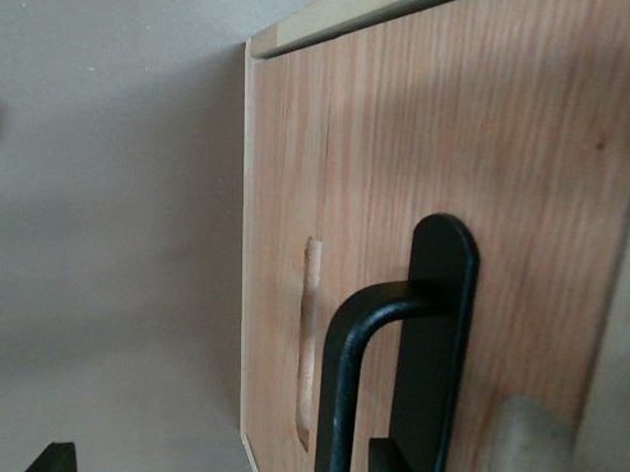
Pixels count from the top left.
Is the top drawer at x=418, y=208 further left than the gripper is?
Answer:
no
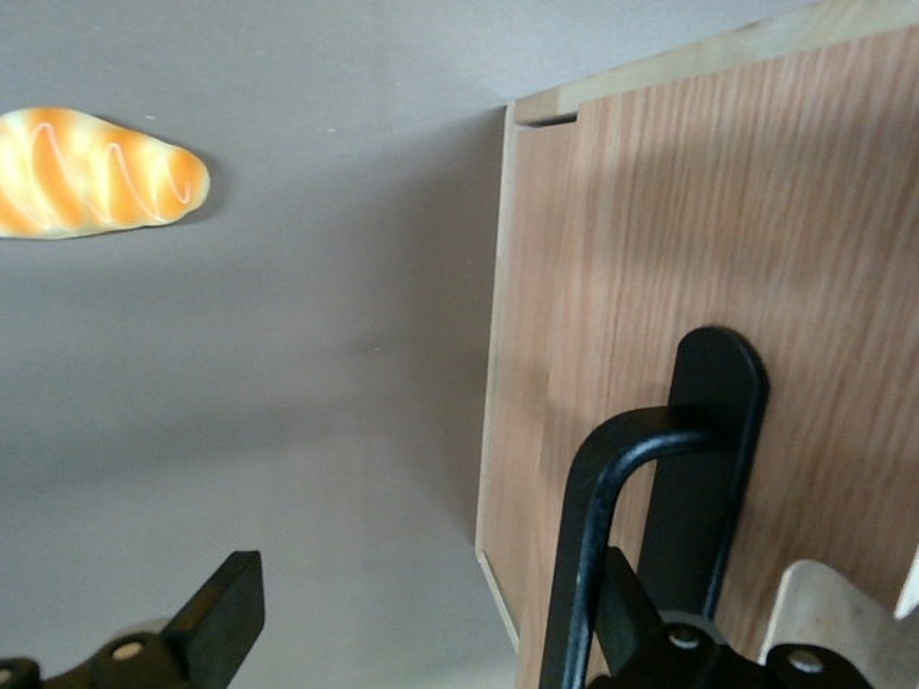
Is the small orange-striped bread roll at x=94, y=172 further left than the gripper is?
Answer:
yes
